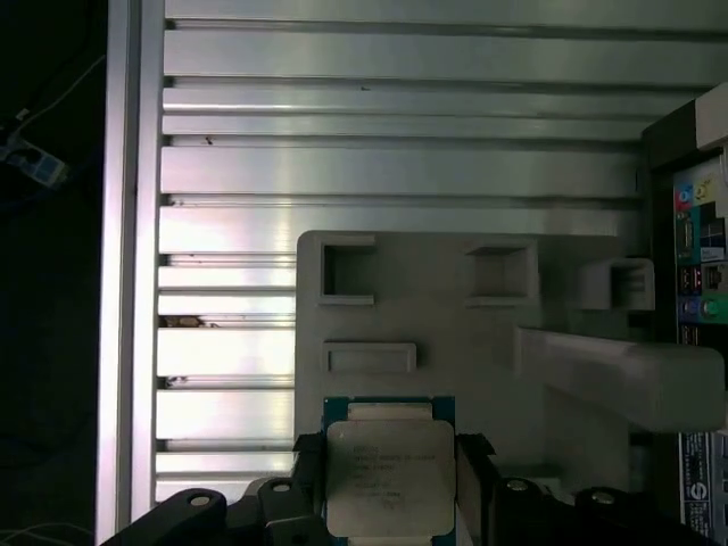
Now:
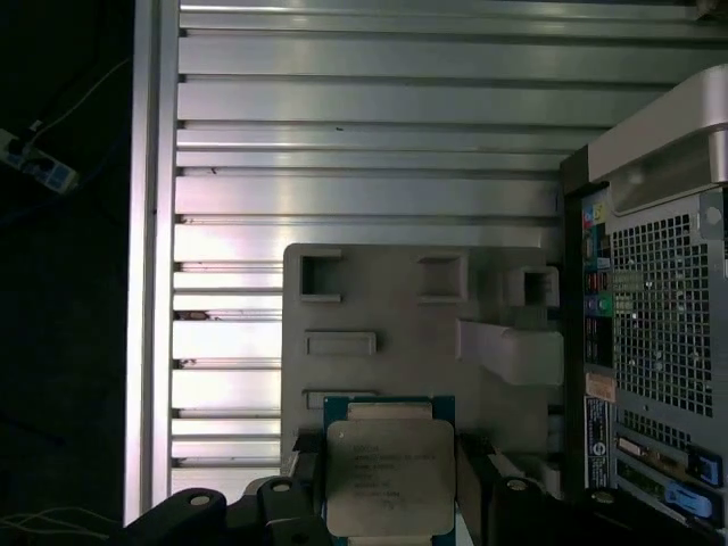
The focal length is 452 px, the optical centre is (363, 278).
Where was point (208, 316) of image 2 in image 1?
[202, 322]
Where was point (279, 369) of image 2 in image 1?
[291, 389]
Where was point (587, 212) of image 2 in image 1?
[683, 190]
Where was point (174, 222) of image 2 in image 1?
[160, 204]
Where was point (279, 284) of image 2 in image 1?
[290, 282]
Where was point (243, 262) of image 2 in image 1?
[245, 254]
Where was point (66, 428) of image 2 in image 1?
[55, 437]
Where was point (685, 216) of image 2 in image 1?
out of view
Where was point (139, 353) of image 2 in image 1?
[114, 369]
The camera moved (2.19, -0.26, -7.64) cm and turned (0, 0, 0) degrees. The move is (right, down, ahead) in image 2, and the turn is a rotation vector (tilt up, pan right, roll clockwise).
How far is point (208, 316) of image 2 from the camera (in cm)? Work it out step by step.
Match in image 1: (202, 322)
Lens distortion: small
Corrected for the turn = (202, 322) rotated by (0, 0, 0) degrees = (202, 322)
Shift in x = 202 − 208 = -6 px, too small to triangulate
Depth ≈ 36.9 cm
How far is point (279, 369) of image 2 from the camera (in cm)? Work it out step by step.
Match in image 1: (291, 389)
Lens distortion: small
Corrected for the turn = (291, 389) rotated by (0, 0, 0) degrees = (291, 389)
Shift in y = 389 − 369 = 20 px
Pixels from centre = 389 − 278 = 111 px
Depth = (focal length × move down − pixels from centre × move ahead) ÷ shift = (452 × (-0.26) − 111 × (-7.64)) ÷ 20 = (-117.52 − (-848.04)) ÷ 20 = 730.52 ÷ 20 = 36.5 cm
